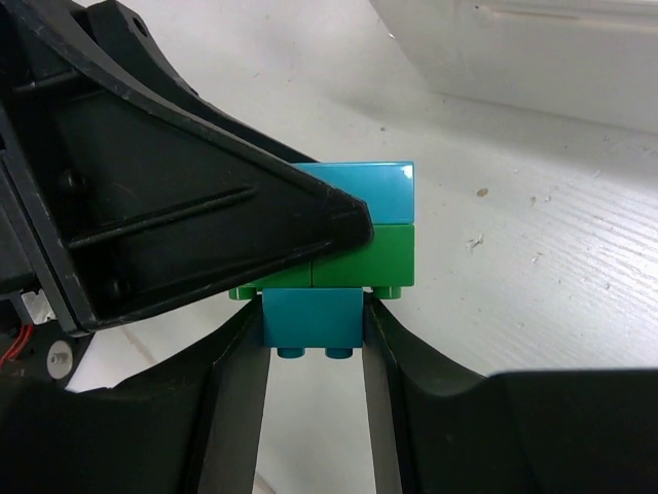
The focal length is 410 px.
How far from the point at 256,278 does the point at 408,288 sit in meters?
0.122

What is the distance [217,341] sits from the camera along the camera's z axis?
0.324 feet

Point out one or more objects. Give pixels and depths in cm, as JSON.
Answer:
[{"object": "small teal brick", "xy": [313, 315], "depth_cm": 12.8}]

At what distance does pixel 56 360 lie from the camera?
1.052 feet

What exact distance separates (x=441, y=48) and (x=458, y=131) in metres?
0.057

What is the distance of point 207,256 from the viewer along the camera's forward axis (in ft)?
0.383

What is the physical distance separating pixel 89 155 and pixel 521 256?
0.610 feet

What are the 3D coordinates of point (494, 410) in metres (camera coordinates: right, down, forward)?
(0.014, 0.014, 0.035)

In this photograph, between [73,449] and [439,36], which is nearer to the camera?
[73,449]

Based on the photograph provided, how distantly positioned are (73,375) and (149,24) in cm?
30.1

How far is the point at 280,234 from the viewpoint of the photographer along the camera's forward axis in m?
0.117

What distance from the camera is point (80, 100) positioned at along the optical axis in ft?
0.338

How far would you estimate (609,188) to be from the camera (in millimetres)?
188

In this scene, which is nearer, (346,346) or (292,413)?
(346,346)

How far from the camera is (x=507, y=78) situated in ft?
0.587

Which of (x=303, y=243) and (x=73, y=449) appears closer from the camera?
(x=73, y=449)

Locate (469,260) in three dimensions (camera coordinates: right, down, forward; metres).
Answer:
(0.072, 0.006, 0.210)

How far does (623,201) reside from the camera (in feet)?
0.608
